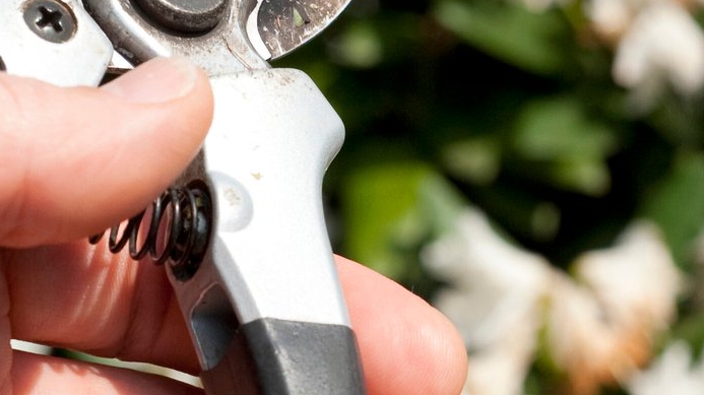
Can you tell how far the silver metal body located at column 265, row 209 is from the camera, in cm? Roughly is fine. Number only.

40

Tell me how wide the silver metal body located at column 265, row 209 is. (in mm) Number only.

26

